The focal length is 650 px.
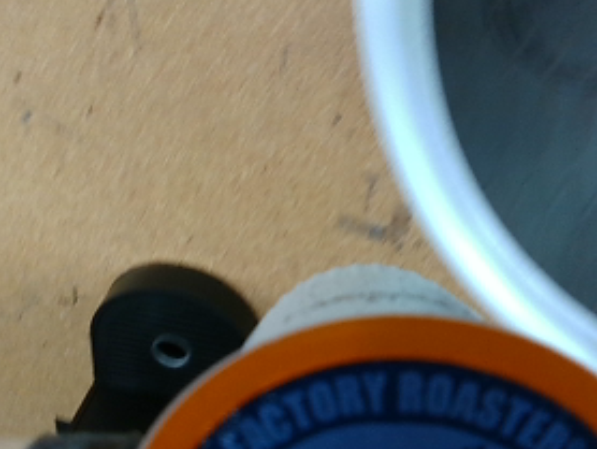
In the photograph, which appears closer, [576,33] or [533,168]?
[576,33]

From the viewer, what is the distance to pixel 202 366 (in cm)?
47.1

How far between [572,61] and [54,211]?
37.5 centimetres

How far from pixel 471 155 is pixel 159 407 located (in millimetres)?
374

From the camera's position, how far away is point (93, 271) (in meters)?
0.480

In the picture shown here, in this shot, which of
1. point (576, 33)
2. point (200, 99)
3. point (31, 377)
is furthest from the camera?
point (31, 377)

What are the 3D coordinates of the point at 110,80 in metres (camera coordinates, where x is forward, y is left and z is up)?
(0.390, 0.111, 0.085)

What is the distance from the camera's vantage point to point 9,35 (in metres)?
0.386

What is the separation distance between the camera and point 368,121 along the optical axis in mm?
374

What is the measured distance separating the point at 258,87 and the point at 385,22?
0.224 meters

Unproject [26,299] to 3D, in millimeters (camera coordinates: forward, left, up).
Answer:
(509, 207, -57)

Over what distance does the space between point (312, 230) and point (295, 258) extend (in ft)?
0.089

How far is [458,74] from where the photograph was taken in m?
0.170

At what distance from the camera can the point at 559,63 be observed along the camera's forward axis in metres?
0.165

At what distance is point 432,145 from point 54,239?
361mm

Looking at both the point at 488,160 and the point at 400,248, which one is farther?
the point at 400,248

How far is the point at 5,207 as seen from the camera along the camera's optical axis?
0.461m

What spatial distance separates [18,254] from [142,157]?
14.0cm

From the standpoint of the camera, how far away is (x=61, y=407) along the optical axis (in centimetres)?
57.8

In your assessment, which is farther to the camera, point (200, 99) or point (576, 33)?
point (200, 99)

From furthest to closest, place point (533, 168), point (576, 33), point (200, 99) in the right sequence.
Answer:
1. point (200, 99)
2. point (533, 168)
3. point (576, 33)

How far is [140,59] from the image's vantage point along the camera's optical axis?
379 mm

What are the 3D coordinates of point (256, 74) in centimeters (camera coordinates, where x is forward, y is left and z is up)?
(37.1, 2.4, 8.5)
